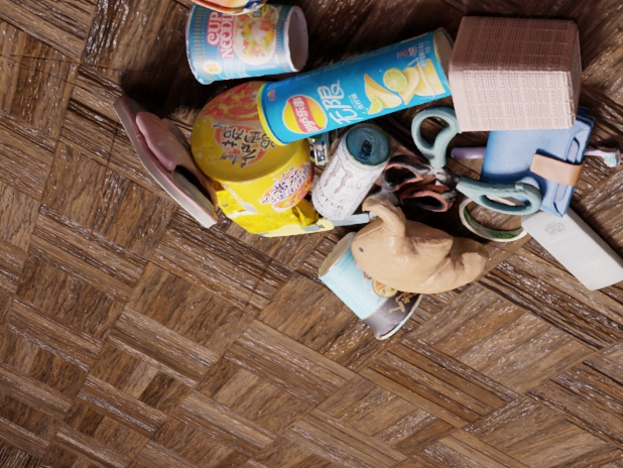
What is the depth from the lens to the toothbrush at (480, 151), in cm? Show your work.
Edges: (451, 150), (621, 158)
Actual span across the line of sight ≈ 18.8 cm
Span in the image = √((621 − 451)² + (158 − 150)²) = 170 px
Focal length ≈ 930 px
Depth = focal length × actual span / span in the image = 930 × 18.8 / 170 = 102.8 cm
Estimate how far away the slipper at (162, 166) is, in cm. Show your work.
Edges: (133, 100), (203, 226)
Actual span across the line of sight ≈ 17.5 cm
Span in the image = √((203 − 133)² + (226 − 100)²) = 144 px
Depth = focal length × actual span / span in the image = 930 × 17.5 / 144 = 113.0 cm
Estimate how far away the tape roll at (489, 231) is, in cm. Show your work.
Edges: (459, 203), (524, 236)
Actual span across the line of sight ≈ 8.8 cm
Span in the image = √((524 − 459)² + (236 − 203)²) = 73 px
Depth = focal length × actual span / span in the image = 930 × 8.8 / 73 = 112.1 cm
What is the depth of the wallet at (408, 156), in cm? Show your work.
Edges: (337, 143), (450, 179)
Actual span across the line of sight ≈ 14.0 cm
Span in the image = √((450 − 337)² + (179 − 143)²) = 119 px
Depth = focal length × actual span / span in the image = 930 × 14.0 / 119 = 109.4 cm
